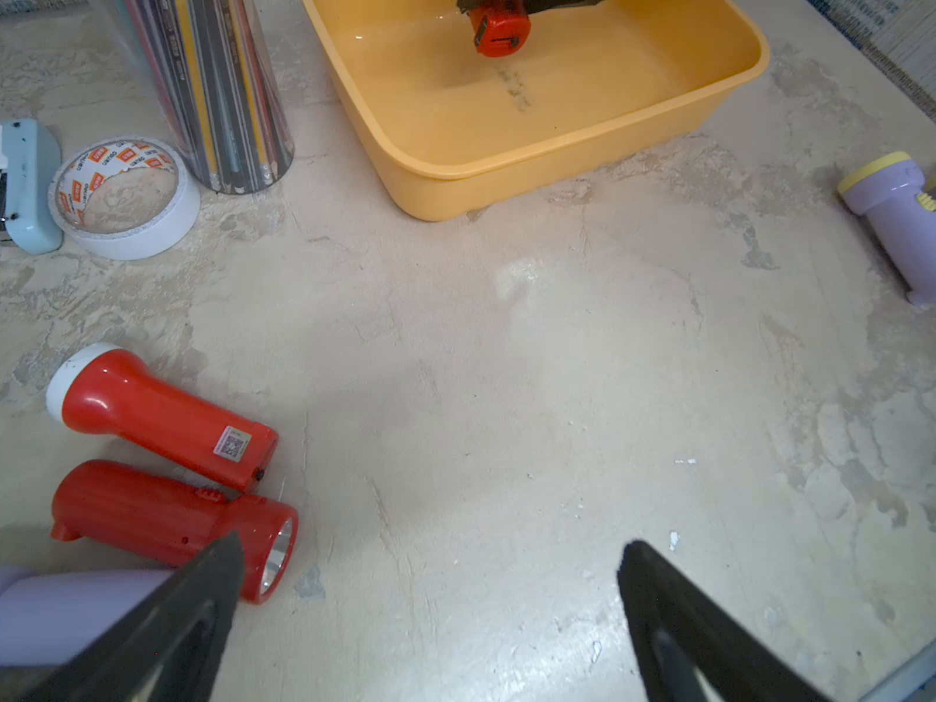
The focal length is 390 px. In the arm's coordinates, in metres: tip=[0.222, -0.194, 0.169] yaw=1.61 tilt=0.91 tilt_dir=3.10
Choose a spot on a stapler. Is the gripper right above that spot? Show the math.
Stapler: pixel (2, 213)
Where the gripper would land: (413, 546)
Gap right in the image ~ -0.288 m
Gap up in the image ~ 0.195 m
Image right, in the arm's axes = (cos(yaw), sin(yaw)) = (cos(1.61), sin(1.61)) = (-0.039, 0.999)
Image up, in the arm's axes = (-sin(yaw), cos(yaw)) = (-0.999, -0.039)
Move = gap right * image right + gap up * image up = -0.288 * (-0.039, 0.999) + 0.195 * (-0.999, -0.039) = (-0.184, -0.295) m
New position = tip + move = (0.222, -0.194) + (-0.184, -0.295) = (0.038, -0.489) m
Length of the move = sqrt((-0.184)**2 + (-0.295)**2) = 0.348 m
Lined up (within 0.02 m)? 0.348 >= 0.02, so no
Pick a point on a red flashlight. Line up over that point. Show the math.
Red flashlight: pixel (107, 396)
Where the gripper would land: (413, 546)
Gap right in the image ~ -0.170 m
Gap up in the image ~ 0.072 m
Image right, in the arm's axes = (cos(yaw), sin(yaw)) = (cos(1.61), sin(1.61)) = (-0.039, 0.999)
Image up, in the arm's axes = (-sin(yaw), cos(yaw)) = (-0.999, -0.039)
Move = gap right * image right + gap up * image up = -0.170 * (-0.039, 0.999) + 0.072 * (-0.999, -0.039) = (-0.065, -0.173) m
New position = tip + move = (0.222, -0.194) + (-0.065, -0.173) = (0.157, -0.367) m
Length of the move = sqrt((-0.065)**2 + (-0.173)**2) = 0.185 m
Lined up before the move (within 0.02 m)? 0.185 >= 0.02, so no
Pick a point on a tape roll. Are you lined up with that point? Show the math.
Tape roll: pixel (119, 154)
Where the gripper would land: (413, 546)
Gap right in the image ~ -0.233 m
Gap up in the image ~ 0.258 m
Image right, in the arm's axes = (cos(yaw), sin(yaw)) = (cos(1.61), sin(1.61)) = (-0.039, 0.999)
Image up, in the arm's axes = (-sin(yaw), cos(yaw)) = (-0.999, -0.039)
Move = gap right * image right + gap up * image up = -0.233 * (-0.039, 0.999) + 0.258 * (-0.999, -0.039) = (-0.249, -0.243) m
New position = tip + move = (0.222, -0.194) + (-0.249, -0.243) = (-0.027, -0.437) m
Length of the move = sqrt((-0.249)**2 + (-0.243)**2) = 0.348 m
Lined up (within 0.02 m)? 0.348 >= 0.02, so no
